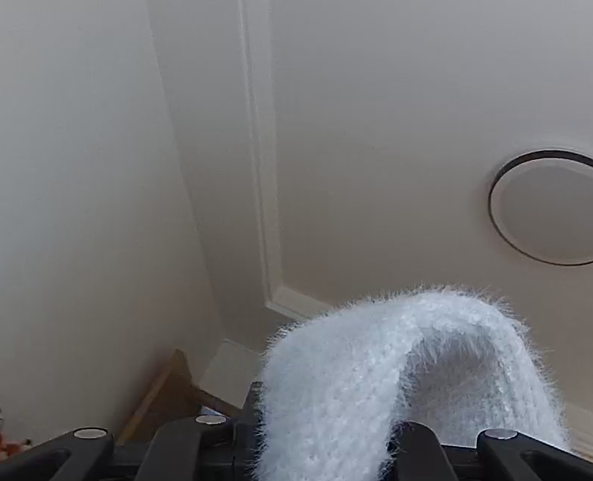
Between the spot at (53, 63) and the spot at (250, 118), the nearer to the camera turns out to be the spot at (53, 63).
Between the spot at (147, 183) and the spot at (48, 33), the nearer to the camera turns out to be the spot at (48, 33).
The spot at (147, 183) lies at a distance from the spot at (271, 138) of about 51 cm.
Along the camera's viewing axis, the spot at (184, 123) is 196 cm out.
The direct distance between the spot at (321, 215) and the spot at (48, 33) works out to 116 cm.
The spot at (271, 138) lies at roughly 188 cm from the camera.
